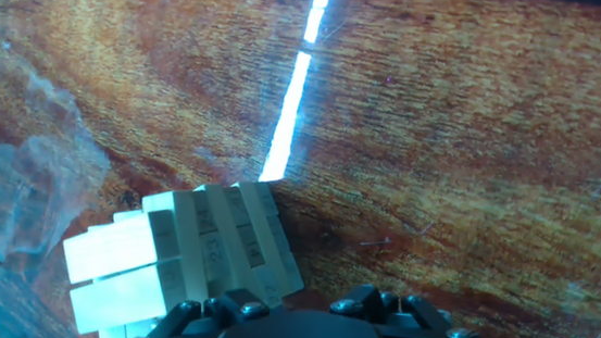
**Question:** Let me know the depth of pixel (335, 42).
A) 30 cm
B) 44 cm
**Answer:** A) 30 cm

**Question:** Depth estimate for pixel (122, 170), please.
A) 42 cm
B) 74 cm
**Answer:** A) 42 cm

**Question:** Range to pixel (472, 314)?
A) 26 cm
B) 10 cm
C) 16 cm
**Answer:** A) 26 cm

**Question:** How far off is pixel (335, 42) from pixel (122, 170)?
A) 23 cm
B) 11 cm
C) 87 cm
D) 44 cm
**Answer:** A) 23 cm

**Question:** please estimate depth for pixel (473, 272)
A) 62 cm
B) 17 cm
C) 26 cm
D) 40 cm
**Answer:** C) 26 cm

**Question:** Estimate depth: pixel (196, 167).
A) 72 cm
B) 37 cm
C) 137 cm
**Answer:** B) 37 cm

